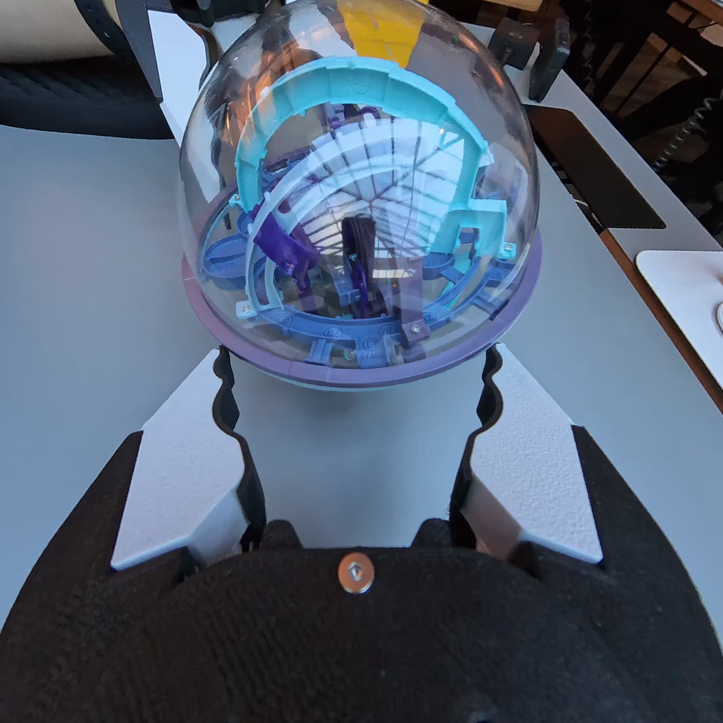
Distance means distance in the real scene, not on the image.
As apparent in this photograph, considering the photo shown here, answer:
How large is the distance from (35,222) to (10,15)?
160mm

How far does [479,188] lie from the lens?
0.346 ft

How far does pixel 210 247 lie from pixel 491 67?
12.2 cm

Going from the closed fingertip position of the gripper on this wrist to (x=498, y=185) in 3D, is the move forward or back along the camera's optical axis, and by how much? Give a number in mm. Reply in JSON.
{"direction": "back", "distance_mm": 45}

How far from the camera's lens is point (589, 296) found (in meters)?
0.286

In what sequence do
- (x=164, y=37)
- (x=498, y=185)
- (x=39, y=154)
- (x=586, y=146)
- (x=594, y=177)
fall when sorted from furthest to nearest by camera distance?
(x=586, y=146)
(x=594, y=177)
(x=39, y=154)
(x=164, y=37)
(x=498, y=185)

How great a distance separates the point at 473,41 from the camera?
0.354 ft

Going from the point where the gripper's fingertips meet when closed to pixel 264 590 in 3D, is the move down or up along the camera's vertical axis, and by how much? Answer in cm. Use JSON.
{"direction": "down", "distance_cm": 4.9}

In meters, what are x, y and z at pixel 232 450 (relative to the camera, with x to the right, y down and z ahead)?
(-0.033, 0.023, 0.077)

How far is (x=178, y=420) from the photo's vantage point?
0.086 m

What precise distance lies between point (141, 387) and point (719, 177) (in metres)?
2.429

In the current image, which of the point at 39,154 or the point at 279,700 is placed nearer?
the point at 279,700

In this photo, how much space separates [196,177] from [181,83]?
0.313 feet

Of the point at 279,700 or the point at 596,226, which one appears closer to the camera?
the point at 279,700

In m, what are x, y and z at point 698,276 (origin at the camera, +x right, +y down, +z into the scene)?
(0.358, -0.090, 0.323)

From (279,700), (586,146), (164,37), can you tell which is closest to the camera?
(279,700)

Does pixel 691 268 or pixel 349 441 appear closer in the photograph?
pixel 349 441

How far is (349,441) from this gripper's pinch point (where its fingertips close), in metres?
0.072

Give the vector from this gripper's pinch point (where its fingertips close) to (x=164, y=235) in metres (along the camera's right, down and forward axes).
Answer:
(-0.149, -0.083, 0.079)

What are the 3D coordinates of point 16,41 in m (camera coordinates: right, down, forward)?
(-0.272, -0.252, 0.239)

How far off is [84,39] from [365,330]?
0.358 m

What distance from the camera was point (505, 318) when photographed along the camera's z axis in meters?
0.119

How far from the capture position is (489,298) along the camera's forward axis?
11.7 centimetres

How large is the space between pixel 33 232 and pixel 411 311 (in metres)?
0.280

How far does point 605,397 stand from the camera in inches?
9.33

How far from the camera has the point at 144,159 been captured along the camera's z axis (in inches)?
10.38

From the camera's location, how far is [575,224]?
0.335 metres
